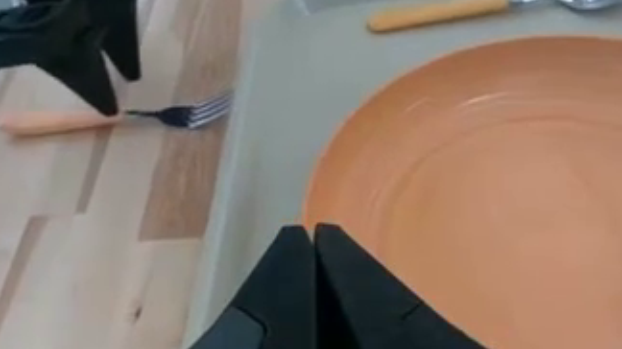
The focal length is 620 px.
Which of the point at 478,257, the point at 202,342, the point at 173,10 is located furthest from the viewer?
the point at 173,10

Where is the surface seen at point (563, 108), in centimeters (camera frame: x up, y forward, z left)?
(3.8, 37.5, -14.3)

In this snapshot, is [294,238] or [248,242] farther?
[248,242]

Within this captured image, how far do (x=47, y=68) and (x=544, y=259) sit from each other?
28.1 centimetres

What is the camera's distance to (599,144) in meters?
0.359

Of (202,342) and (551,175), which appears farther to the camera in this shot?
(551,175)

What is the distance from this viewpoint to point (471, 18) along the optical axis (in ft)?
1.506

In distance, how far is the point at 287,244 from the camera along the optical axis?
0.320 feet

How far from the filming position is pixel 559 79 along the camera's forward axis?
38.0 centimetres

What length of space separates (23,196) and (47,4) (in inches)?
6.43

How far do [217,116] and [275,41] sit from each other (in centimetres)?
8.5

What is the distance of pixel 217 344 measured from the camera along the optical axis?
0.066 metres

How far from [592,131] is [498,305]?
0.397 feet

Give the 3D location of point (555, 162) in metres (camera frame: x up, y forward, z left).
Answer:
(0.007, 0.359, -0.132)

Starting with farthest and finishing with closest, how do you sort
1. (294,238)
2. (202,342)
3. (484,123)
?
(484,123)
(294,238)
(202,342)

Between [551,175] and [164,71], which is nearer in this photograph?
[551,175]

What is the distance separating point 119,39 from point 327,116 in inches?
5.91

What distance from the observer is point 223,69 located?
0.481 meters

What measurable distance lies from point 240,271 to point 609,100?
228 mm

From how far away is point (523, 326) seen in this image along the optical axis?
304 millimetres

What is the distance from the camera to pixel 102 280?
0.378 m

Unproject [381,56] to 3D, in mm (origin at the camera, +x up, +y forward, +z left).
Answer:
(85, 454, -48)

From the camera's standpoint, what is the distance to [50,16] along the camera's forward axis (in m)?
0.317
